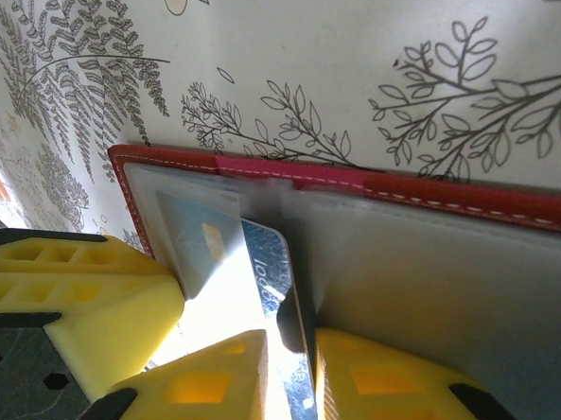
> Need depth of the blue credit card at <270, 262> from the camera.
It's 8.9 cm away.
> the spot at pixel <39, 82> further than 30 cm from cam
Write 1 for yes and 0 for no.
0
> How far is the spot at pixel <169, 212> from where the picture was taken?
I'd say 11.7 cm.
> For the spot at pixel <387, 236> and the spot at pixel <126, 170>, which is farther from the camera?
The spot at pixel <126, 170>.
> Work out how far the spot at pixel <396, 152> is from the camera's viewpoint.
Close to 6.4 cm.
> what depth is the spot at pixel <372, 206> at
That's 6.8 cm.
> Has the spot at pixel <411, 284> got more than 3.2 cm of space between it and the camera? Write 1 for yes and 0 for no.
1
